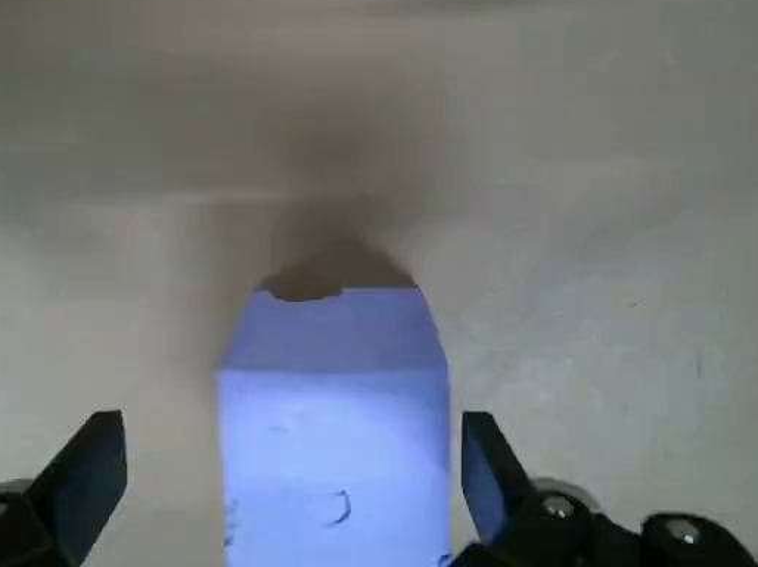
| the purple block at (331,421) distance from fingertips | 2.2cm. |
